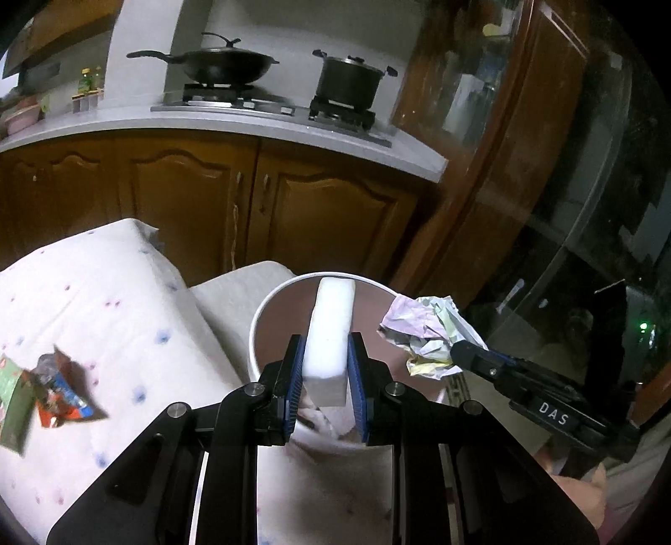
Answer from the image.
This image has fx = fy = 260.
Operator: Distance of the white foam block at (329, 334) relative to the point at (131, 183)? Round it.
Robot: 79cm
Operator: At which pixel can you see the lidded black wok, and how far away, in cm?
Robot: (222, 63), 55cm
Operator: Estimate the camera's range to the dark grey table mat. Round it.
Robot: This photo doesn't show any dark grey table mat.
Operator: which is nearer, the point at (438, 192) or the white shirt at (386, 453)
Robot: I don't see any white shirt in this image.
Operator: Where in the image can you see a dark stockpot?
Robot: (351, 81)
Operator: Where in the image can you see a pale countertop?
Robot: (260, 125)
